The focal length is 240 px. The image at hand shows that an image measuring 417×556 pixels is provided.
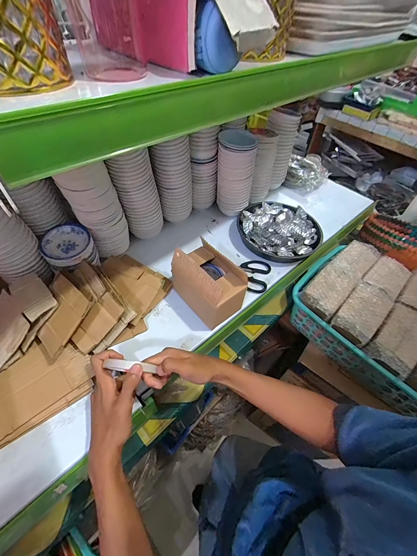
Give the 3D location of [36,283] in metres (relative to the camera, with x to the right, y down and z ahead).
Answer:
(-0.287, 0.009, 0.404)

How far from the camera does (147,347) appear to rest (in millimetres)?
444

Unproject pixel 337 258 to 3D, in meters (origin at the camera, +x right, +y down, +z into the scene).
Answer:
(0.353, -0.054, 0.661)

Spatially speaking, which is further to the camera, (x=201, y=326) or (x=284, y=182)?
(x=284, y=182)

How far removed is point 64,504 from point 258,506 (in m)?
0.32

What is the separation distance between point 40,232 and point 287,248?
527 millimetres

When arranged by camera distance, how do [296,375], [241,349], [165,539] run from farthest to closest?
1. [165,539]
2. [296,375]
3. [241,349]

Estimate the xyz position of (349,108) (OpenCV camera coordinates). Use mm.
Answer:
(1070, -1284, 1837)

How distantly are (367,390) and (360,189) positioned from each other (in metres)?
2.02

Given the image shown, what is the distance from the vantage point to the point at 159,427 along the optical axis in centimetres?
48.6

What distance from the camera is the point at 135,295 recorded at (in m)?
0.46

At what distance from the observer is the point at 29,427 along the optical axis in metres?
0.34

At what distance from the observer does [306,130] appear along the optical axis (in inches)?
84.88

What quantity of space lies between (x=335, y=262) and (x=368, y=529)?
545mm

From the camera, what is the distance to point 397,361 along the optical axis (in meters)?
0.50

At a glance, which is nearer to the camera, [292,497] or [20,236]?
[292,497]

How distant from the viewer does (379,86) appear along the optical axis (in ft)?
5.61

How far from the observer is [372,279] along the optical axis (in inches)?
24.14

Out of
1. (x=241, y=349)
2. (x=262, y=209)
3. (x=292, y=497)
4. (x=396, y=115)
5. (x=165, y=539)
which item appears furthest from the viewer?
(x=396, y=115)

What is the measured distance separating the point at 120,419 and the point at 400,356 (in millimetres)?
547

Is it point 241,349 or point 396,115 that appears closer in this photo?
point 241,349

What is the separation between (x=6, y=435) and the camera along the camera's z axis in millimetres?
325

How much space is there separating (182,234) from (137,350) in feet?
1.07
